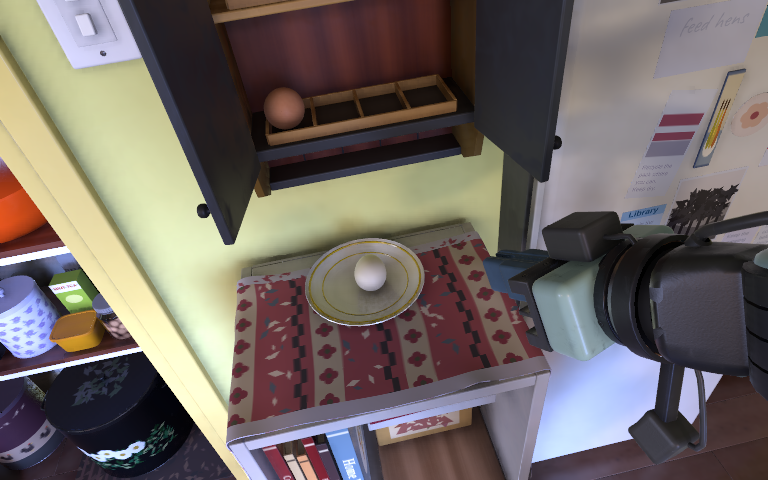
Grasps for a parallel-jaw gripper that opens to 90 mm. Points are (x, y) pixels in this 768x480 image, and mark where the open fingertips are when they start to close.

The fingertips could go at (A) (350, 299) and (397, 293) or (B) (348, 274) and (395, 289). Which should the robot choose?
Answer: B

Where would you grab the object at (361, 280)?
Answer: [[348, 284], [394, 275]]

